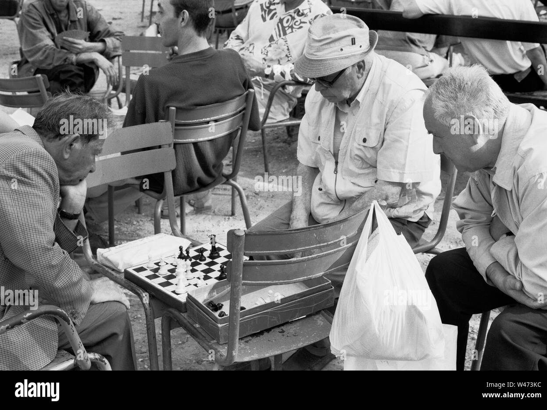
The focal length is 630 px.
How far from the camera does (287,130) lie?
236 inches

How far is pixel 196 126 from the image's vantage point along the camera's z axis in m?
3.42

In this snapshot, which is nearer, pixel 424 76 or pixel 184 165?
pixel 184 165

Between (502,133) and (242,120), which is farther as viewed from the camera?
(242,120)

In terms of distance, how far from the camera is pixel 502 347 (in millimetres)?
2279

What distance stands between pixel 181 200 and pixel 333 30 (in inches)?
65.1

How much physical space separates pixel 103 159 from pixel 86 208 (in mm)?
1232

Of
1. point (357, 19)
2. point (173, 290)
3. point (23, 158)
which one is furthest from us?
point (357, 19)

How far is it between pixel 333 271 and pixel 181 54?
2.01 m

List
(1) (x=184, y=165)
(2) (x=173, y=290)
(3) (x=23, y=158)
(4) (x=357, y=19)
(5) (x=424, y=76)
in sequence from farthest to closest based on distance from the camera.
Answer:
(5) (x=424, y=76) > (1) (x=184, y=165) > (4) (x=357, y=19) > (2) (x=173, y=290) > (3) (x=23, y=158)

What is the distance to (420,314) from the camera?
6.91 feet

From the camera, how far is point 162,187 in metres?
3.55

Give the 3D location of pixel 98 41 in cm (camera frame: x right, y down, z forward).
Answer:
(-160, -149, 577)

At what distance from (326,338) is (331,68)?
45.5 inches

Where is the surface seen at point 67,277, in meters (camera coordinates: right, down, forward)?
(-0.71, 0.25, 2.17)

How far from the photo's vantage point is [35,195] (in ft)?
6.66

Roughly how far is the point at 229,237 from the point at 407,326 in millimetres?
684

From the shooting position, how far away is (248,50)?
545 cm

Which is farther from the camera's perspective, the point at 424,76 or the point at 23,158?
the point at 424,76

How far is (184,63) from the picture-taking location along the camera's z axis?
11.5 ft

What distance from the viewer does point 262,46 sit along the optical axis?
5.40m

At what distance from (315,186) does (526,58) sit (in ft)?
7.58

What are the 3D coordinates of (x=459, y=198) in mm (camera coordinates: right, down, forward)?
(802, -28, 2727)
